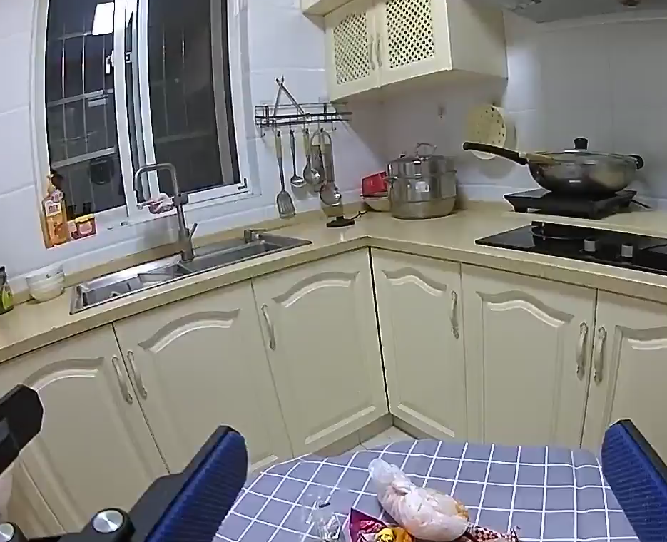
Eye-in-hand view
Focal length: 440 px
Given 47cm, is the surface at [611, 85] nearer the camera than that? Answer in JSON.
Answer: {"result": false}
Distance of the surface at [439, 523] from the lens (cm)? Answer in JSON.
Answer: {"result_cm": 32.9}
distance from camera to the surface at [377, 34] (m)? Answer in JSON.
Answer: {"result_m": 1.605}
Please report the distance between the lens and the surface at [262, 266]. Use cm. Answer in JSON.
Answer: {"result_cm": 131.5}
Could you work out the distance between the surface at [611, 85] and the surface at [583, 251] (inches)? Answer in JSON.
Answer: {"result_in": 26.3}
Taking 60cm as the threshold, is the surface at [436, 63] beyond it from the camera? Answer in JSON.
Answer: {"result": true}
